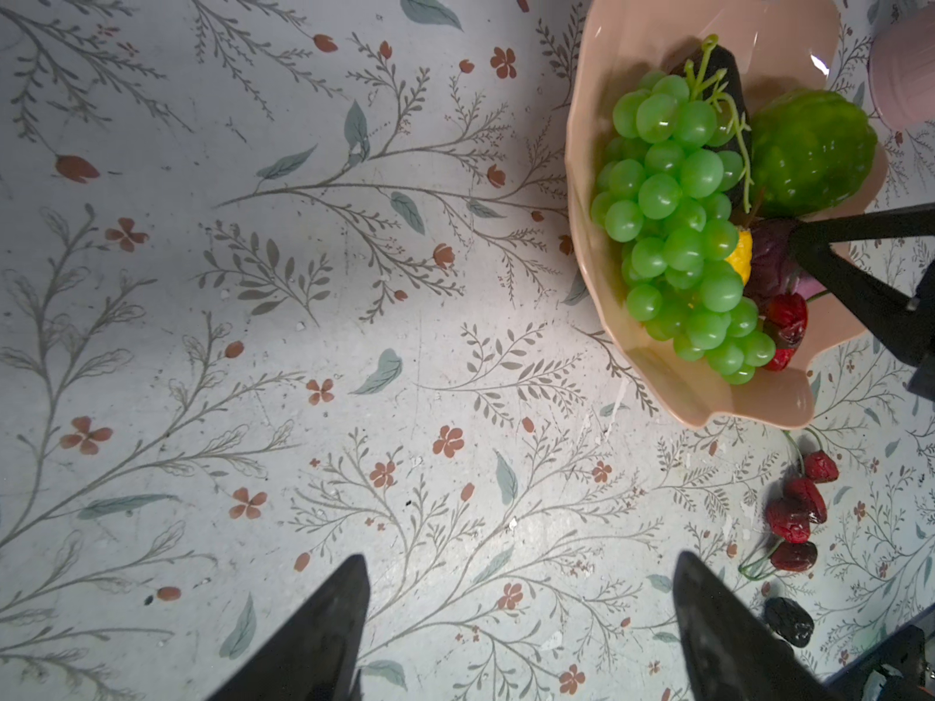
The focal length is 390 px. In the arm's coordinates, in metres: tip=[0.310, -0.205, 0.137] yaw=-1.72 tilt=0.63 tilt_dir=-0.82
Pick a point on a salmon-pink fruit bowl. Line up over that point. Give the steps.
Salmon-pink fruit bowl: at (781, 37)
Going straight down, the gripper lands at: (416, 458)
Gap right in the image ≈ 0.211 m
Gap up in the image ≈ 0.236 m
Image right, in the arm's axes = (cos(yaw), sin(yaw)) = (cos(-1.72), sin(-1.72)) = (-0.149, -0.989)
Image up, in the arm's axes = (-sin(yaw), cos(yaw)) = (0.989, -0.149)
Move = gap right × image right + gap up × image up = 0.211 × (-0.149, -0.989) + 0.236 × (0.989, -0.149) = (0.202, -0.244) m
New position = tip + move = (0.310, -0.205) + (0.202, -0.244) = (0.512, -0.449) m
Distance to move = √(0.202² + (-0.244)²) = 0.317 m
Already lined up (within 0.02 m)? 0.317 ≥ 0.02, so no
